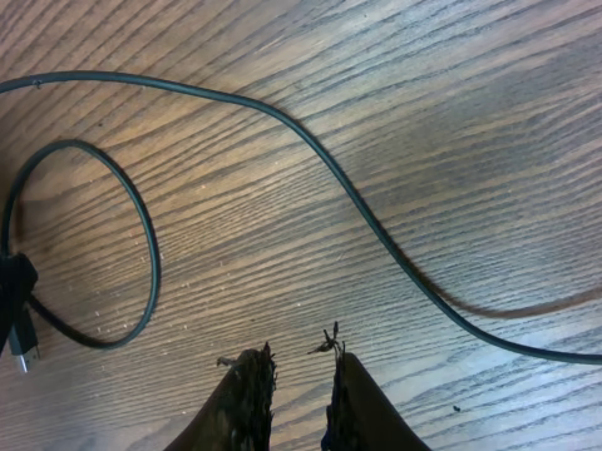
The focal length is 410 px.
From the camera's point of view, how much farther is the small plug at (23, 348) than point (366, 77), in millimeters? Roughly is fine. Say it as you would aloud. eighty-five millimetres
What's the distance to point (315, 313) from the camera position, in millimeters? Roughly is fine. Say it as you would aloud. two hundred seven millimetres
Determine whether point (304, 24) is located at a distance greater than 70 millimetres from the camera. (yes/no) yes
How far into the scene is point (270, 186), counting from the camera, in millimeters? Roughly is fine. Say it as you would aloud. one hundred ninety-five millimetres
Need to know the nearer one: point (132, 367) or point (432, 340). point (432, 340)
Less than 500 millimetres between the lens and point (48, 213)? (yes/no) yes
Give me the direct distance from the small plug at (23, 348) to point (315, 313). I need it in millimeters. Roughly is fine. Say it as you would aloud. one hundred ninety-one millimetres
